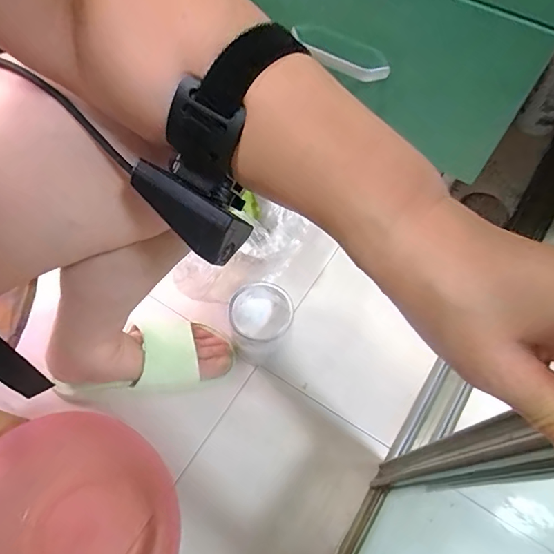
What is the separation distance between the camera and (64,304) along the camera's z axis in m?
0.456

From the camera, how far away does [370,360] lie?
614 mm

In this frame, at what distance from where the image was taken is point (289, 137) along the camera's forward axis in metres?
0.201

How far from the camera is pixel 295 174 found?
0.668 feet

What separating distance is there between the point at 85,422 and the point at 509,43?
2.575 feet

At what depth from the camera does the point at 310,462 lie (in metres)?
0.560

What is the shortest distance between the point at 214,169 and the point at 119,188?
10.2cm

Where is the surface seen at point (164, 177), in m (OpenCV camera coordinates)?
(-0.062, -0.054, 0.248)

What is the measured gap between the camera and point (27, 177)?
289mm

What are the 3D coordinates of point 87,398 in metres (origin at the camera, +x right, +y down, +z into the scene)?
(-0.258, 0.166, 0.588)

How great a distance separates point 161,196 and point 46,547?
0.493 metres

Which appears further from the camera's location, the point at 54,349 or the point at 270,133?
the point at 54,349

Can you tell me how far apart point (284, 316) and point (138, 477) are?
0.274 metres

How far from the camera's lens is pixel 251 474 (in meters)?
0.557

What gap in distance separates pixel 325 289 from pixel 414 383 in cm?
18.5

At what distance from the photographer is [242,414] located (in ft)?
1.920

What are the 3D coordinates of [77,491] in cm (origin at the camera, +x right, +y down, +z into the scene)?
(-25.7, 27.6, 54.4)

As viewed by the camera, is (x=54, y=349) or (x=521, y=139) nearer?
(x=54, y=349)

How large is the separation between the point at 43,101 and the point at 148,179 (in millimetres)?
98

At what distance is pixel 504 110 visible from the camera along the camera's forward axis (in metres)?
0.850

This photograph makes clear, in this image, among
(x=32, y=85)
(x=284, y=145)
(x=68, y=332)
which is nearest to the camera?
(x=284, y=145)

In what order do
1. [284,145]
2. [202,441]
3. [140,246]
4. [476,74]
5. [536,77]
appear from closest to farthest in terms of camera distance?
[284,145] → [140,246] → [202,441] → [536,77] → [476,74]

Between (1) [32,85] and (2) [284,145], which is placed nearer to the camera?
(2) [284,145]
